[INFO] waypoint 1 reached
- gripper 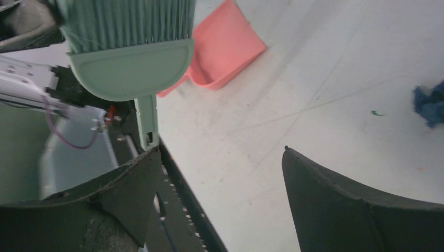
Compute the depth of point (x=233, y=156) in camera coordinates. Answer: approx. 335 mm
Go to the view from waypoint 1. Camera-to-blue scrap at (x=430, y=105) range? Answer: approx. 187 mm
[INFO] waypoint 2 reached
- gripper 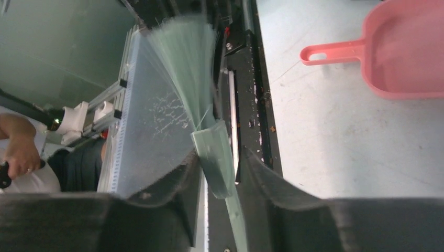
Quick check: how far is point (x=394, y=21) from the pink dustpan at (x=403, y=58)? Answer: approx. 60 mm
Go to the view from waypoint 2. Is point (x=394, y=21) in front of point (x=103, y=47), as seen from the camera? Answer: yes
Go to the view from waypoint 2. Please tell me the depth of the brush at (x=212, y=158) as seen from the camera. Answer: approx. 135 mm
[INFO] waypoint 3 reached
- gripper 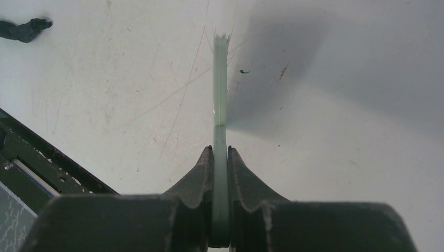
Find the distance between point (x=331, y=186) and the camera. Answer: approx. 251 mm
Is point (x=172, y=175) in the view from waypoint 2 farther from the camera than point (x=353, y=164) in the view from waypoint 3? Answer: no
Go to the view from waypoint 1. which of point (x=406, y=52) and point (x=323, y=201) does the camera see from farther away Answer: point (x=406, y=52)
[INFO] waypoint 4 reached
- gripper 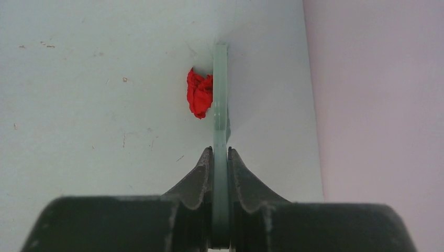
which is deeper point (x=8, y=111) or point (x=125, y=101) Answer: point (x=125, y=101)
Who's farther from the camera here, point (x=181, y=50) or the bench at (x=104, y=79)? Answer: point (x=181, y=50)
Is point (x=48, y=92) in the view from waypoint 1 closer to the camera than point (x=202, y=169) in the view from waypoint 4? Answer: no
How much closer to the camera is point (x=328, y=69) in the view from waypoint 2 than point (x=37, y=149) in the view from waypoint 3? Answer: 81 mm
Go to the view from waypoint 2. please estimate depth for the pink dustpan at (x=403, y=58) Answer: approx. 284 mm
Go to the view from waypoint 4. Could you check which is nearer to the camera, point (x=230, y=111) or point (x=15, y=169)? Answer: point (x=15, y=169)
